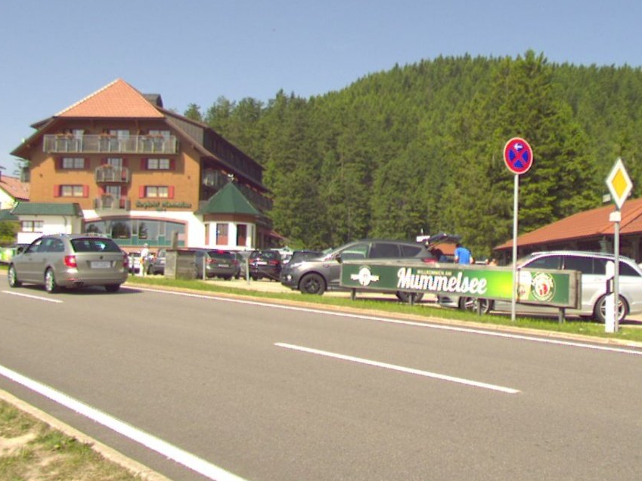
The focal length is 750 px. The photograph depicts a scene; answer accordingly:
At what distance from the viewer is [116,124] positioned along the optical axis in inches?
3166

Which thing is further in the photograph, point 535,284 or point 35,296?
point 35,296

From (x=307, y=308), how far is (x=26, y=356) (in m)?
7.43

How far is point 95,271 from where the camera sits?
58.7 ft

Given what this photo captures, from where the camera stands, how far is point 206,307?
53.3 feet

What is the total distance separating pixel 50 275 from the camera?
61.5ft

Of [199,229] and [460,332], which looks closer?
[460,332]

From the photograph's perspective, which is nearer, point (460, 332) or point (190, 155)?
point (460, 332)

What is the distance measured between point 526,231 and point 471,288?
2152 inches

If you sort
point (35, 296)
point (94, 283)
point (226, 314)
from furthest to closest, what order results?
point (35, 296) → point (94, 283) → point (226, 314)

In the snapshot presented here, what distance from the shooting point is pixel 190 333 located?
11.6 meters

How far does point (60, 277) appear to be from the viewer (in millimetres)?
18195

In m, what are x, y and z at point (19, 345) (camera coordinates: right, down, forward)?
(-4.00, 1.36, 10.29)

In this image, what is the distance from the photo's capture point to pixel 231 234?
77.1m

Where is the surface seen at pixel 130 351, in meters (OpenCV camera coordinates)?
(-2.38, 1.35, 9.63)

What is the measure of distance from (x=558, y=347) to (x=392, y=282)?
5.51 metres

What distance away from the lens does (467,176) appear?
67.0 metres

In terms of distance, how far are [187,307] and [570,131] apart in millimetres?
61800

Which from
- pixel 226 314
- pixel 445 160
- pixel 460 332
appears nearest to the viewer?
pixel 460 332

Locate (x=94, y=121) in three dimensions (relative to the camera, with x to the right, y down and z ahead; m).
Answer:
(-23.18, -11.98, 78.68)

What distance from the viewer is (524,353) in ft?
31.4

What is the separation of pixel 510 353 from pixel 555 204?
63054mm

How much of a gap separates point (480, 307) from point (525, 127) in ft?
193
